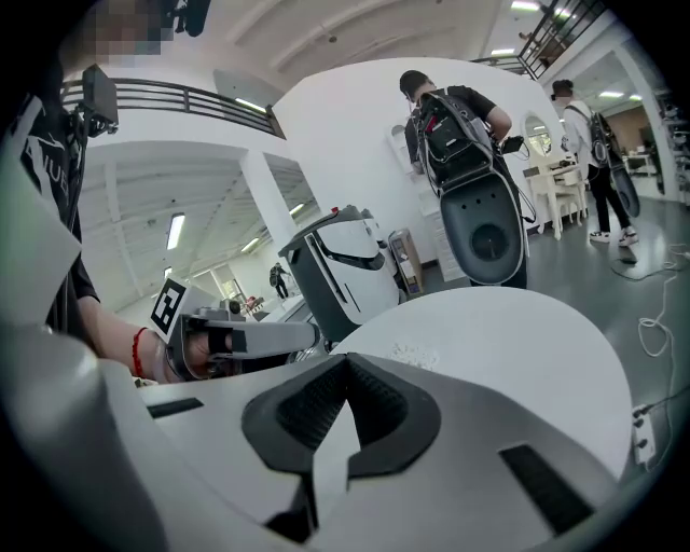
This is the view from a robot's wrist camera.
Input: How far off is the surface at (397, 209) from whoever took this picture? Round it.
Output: Around 209 centimeters.
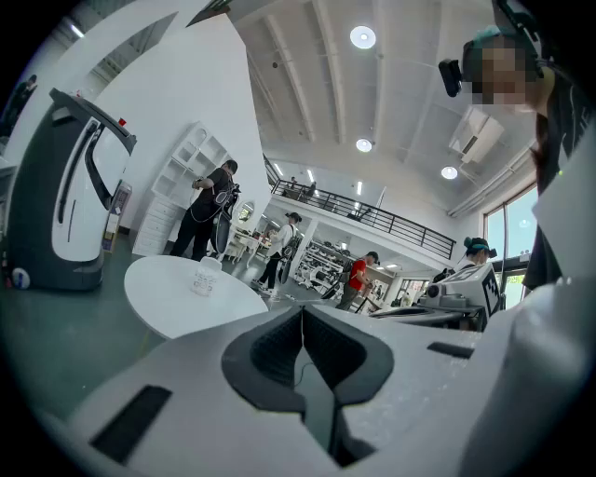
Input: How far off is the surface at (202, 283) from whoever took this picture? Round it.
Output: Around 39 centimeters.
